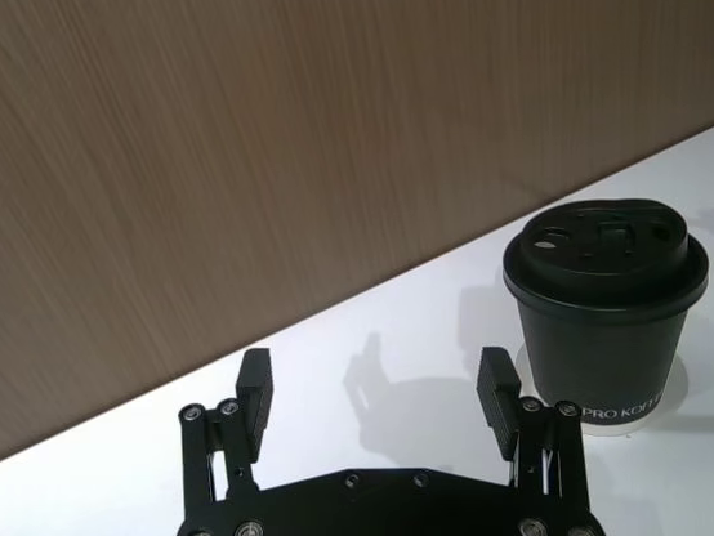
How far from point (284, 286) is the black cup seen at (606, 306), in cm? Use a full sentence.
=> The distance from the black cup seen at (606, 306) to point (284, 286) is 25.8 cm.
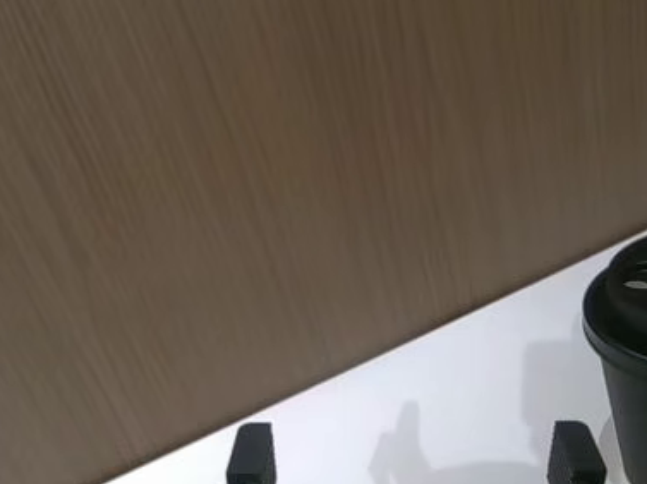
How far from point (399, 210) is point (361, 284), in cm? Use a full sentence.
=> The distance from point (361, 284) to point (399, 210) is 5.0 cm.
